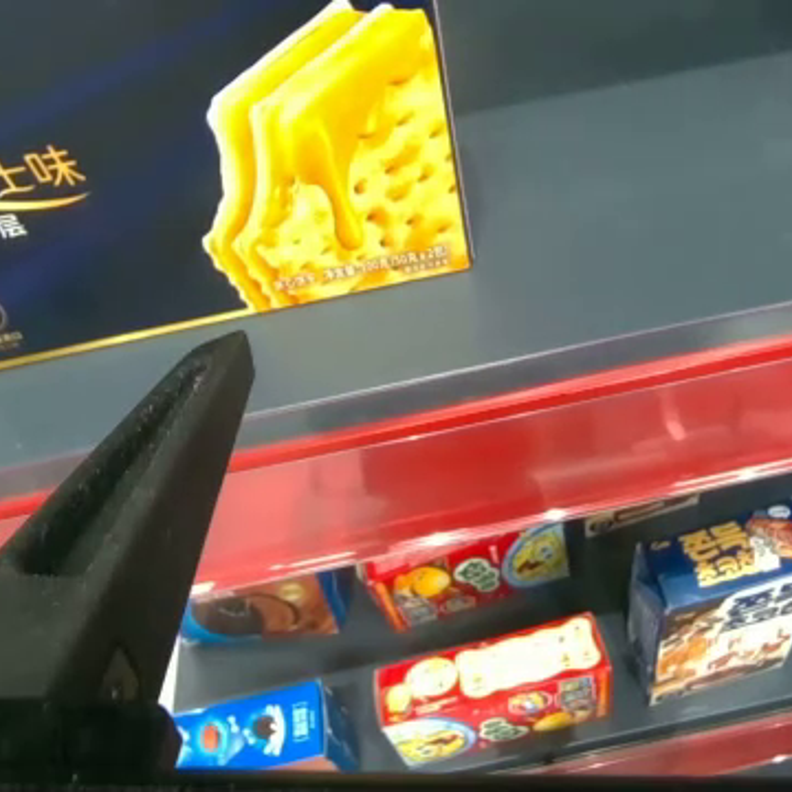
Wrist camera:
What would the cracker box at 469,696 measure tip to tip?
0.143 m
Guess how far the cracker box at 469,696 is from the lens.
0.443 m
